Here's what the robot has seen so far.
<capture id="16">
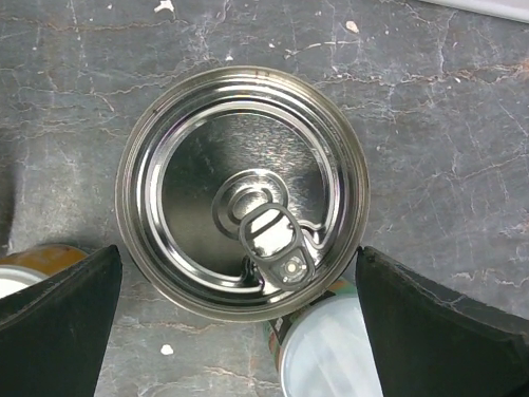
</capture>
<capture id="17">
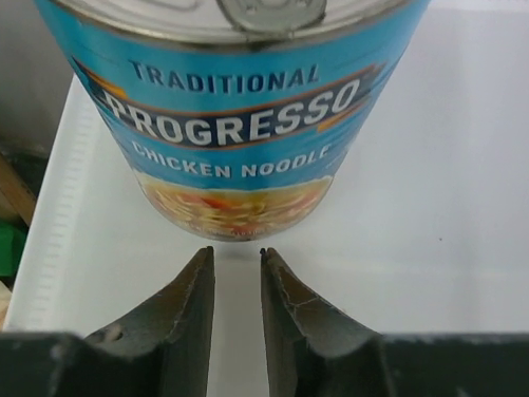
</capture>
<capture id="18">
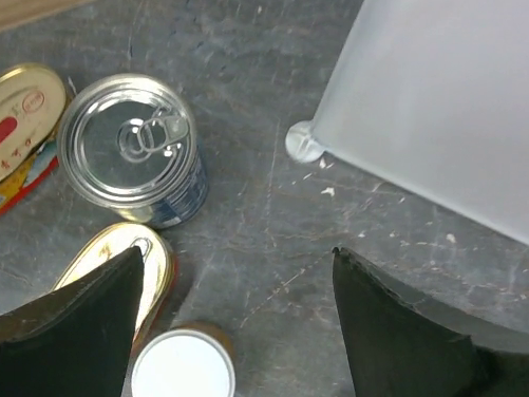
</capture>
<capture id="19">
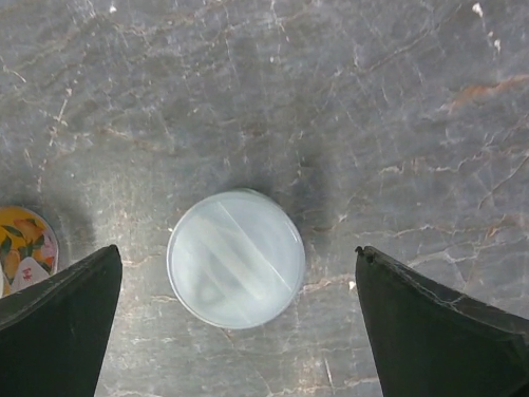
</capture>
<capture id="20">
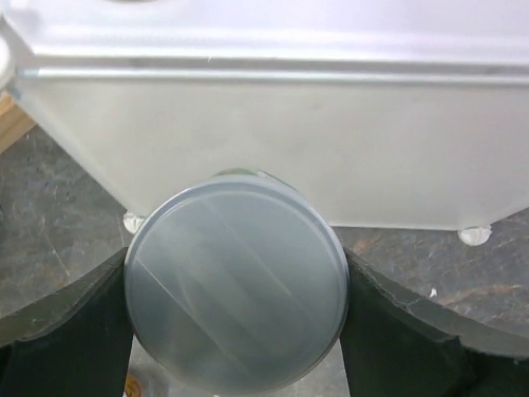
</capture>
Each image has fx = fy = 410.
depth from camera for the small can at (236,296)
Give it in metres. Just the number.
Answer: 0.12
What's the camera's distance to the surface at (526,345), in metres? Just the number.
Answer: 0.07
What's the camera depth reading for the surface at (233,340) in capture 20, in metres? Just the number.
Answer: 0.12
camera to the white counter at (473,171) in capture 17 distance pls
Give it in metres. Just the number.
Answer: 0.17
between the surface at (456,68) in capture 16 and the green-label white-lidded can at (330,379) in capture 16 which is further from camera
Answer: surface at (456,68) in capture 16
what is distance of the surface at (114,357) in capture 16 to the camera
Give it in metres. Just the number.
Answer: 0.24
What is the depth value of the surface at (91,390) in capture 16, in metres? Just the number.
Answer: 0.12
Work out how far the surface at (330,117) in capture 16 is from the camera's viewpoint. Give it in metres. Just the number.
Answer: 0.15
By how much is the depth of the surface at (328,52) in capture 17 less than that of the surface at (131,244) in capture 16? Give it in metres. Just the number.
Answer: 0.07
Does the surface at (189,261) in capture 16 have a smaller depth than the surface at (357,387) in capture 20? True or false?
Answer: False
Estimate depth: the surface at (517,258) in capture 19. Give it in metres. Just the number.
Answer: 0.27
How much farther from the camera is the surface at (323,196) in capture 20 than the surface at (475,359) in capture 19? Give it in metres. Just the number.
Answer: 0.32
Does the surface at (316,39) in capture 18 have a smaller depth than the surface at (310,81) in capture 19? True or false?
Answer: False
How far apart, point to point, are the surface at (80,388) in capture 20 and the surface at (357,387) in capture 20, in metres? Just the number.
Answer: 0.08
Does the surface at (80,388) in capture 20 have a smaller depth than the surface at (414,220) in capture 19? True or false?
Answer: True
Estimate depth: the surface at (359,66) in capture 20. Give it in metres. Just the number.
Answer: 0.21
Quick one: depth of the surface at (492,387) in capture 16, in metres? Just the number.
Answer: 0.07
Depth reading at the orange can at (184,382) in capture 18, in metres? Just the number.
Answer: 0.25
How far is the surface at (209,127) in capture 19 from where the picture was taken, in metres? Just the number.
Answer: 0.26
